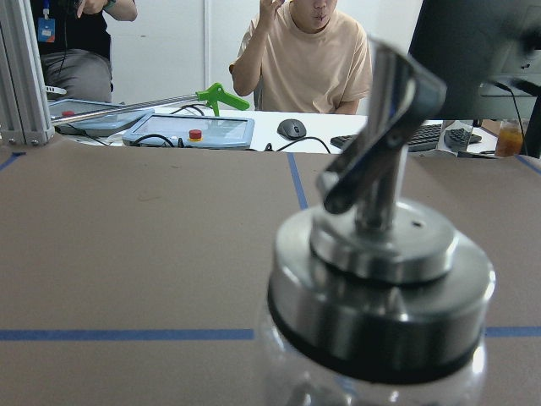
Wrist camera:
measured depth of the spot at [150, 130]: 37.6in
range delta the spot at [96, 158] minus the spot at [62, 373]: 12.7in
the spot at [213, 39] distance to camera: 90.7in
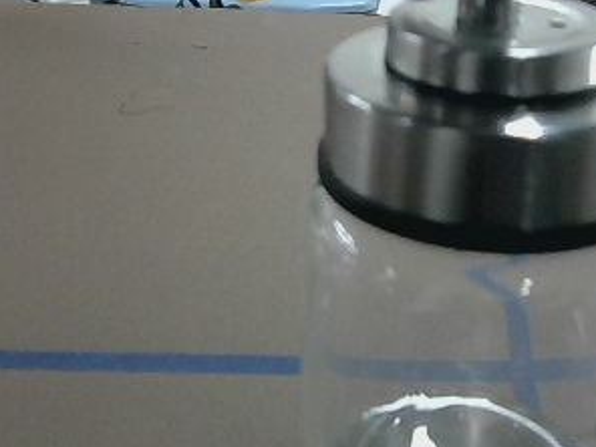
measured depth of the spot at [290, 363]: 13.2in
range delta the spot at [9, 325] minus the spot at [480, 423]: 8.3in
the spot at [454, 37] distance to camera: 4.8in
